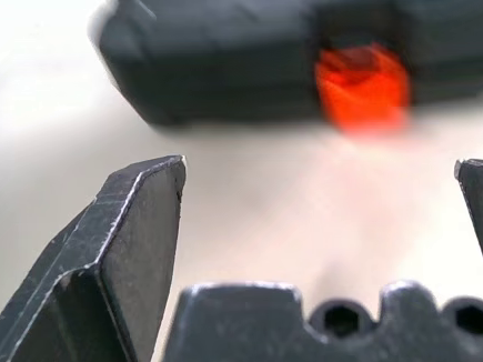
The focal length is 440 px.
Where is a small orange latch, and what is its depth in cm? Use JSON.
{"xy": [361, 81], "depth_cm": 18.9}
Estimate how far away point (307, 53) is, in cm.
18.3
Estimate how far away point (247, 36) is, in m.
0.184
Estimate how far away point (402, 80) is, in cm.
18.9
